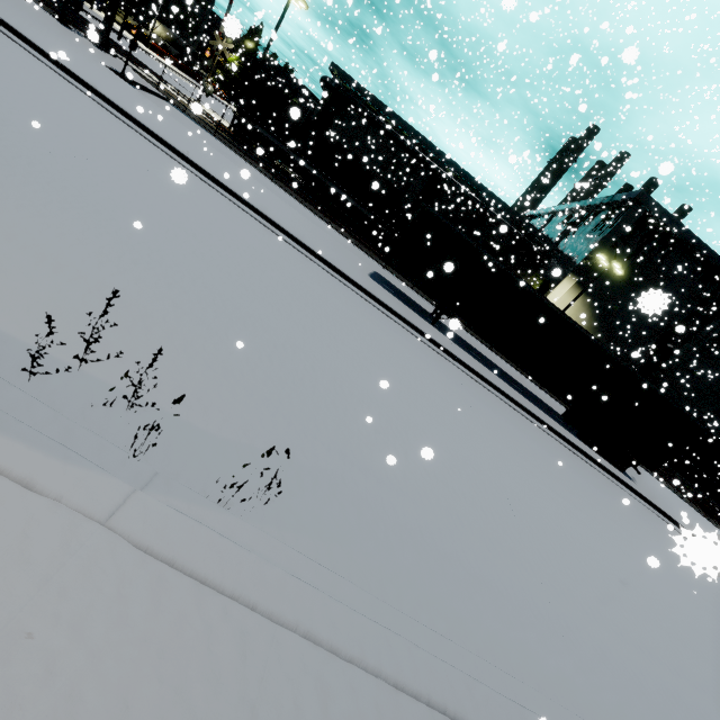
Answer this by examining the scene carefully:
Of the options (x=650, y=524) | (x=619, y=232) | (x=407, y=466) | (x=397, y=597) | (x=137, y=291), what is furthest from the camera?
(x=619, y=232)

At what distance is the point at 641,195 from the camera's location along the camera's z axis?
94.9 feet

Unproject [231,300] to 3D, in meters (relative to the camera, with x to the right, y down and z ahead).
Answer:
(-2.34, -1.07, 6.55)

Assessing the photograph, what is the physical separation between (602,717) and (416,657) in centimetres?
313

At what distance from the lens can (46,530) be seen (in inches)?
84.6

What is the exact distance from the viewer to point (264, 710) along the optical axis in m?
2.12

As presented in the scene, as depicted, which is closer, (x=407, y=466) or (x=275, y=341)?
(x=407, y=466)

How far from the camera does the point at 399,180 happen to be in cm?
4075

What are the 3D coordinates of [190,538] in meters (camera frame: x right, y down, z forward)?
(-1.22, 1.28, 2.59)

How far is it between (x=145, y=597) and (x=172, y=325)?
11.6 feet

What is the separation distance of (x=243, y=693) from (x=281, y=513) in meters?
1.55

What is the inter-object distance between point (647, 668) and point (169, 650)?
722cm

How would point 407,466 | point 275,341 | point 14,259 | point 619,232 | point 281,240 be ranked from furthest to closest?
point 619,232, point 281,240, point 275,341, point 407,466, point 14,259

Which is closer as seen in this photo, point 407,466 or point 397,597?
point 397,597

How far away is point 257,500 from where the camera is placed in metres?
3.56

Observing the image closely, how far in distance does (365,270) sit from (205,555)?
14838mm

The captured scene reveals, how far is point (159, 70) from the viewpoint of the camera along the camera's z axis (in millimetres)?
34656

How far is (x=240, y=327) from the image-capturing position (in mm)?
6004

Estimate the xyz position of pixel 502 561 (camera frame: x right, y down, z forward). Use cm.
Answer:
(212, 301, 536)

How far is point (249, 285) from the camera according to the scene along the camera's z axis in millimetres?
7621

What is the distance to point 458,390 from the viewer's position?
1127cm

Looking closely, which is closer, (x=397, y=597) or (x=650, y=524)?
(x=397, y=597)

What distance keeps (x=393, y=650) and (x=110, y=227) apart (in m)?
6.99
